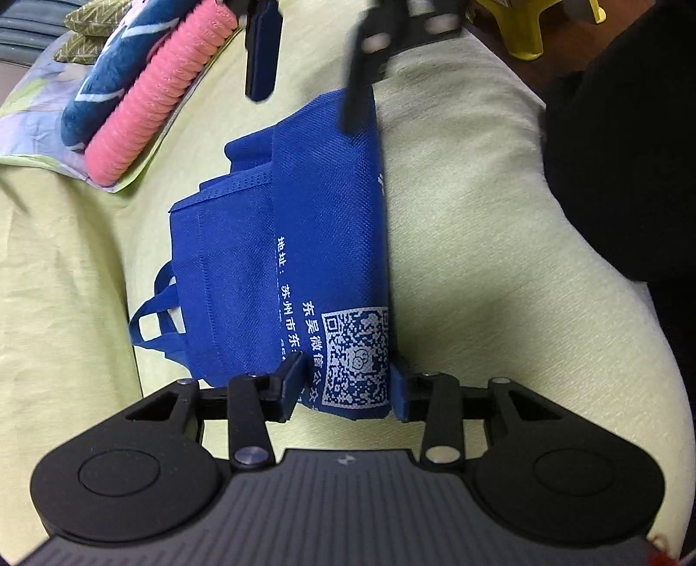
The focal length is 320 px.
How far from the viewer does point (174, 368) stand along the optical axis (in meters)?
0.309

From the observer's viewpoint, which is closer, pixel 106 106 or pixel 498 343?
pixel 498 343

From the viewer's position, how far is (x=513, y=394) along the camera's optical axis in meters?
0.090

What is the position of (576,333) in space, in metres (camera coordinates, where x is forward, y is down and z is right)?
(0.111, 0.019, 0.092)

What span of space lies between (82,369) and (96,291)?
12.8 centimetres

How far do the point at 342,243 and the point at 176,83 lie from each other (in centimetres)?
43.9

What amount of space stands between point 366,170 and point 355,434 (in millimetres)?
138

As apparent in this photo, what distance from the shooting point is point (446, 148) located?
151 millimetres

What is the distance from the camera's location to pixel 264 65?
5.48 inches

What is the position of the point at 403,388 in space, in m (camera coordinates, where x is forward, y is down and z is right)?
(0.108, 0.034, 0.017)

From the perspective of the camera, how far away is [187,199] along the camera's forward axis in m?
0.207

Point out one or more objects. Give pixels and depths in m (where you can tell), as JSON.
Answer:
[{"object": "yellow-green sofa seat", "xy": [500, 243], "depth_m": 0.134}, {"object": "blue shopping bag", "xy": [304, 243], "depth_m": 0.162}, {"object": "yellow stool", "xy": [530, 31]}]

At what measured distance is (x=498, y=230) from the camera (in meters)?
0.135

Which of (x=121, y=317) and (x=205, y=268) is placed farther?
(x=121, y=317)

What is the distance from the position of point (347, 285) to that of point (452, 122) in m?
0.101

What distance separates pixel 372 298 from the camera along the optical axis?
0.141 meters

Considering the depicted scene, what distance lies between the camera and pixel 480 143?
0.466 ft

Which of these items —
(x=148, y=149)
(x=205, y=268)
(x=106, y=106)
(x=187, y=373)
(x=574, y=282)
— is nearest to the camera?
(x=574, y=282)
